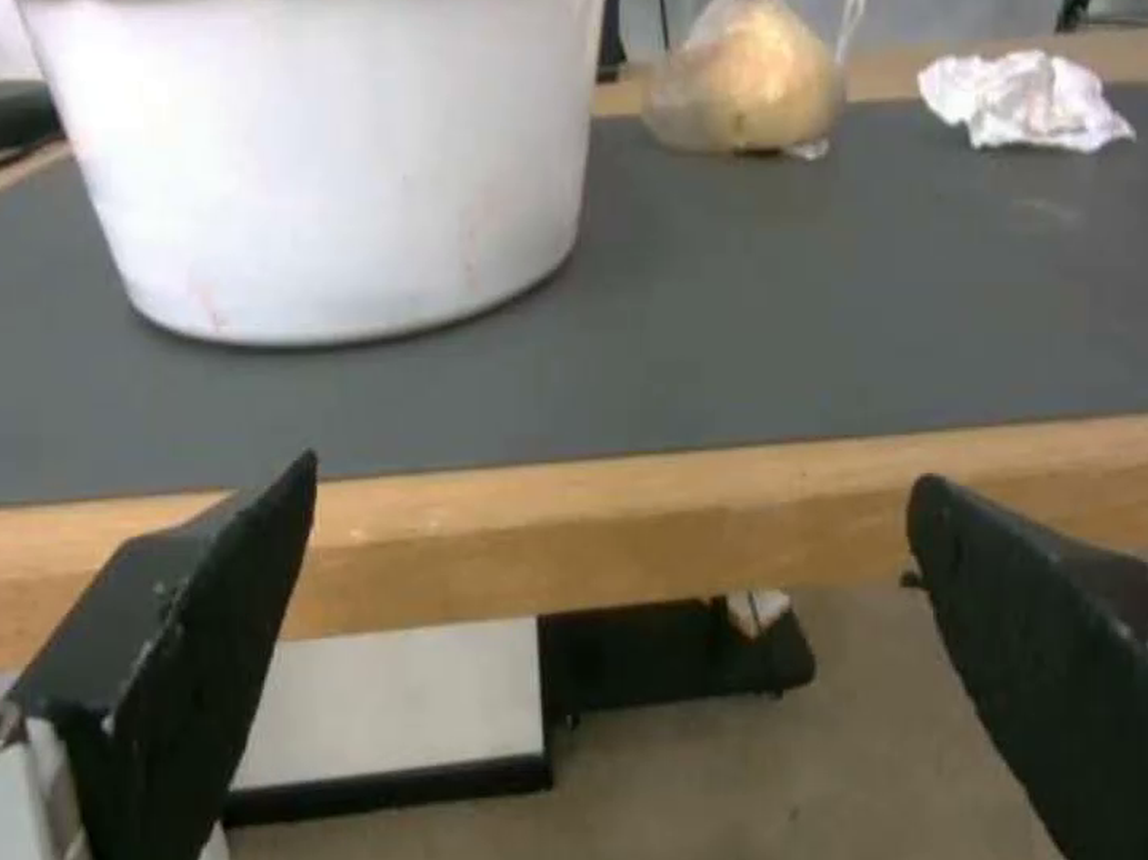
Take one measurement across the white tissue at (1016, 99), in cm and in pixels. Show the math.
Actual size ≈ 10.8 cm
Endpoints: (922, 95), (1108, 103)
Size in pixels = sqrt((1108 - 922)^2 + (103 - 95)^2) = 186 px
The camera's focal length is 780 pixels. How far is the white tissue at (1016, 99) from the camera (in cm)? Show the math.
Depth = focal length * actual size / size in pixels = 780 * 10.8 / 186 = 45.3 cm
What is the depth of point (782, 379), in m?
0.225
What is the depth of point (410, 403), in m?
0.216
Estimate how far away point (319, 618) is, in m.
0.177
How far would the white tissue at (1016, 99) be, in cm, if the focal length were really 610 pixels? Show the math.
Depth = focal length * actual size / size in pixels = 610 * 10.8 / 186 = 35.4 cm
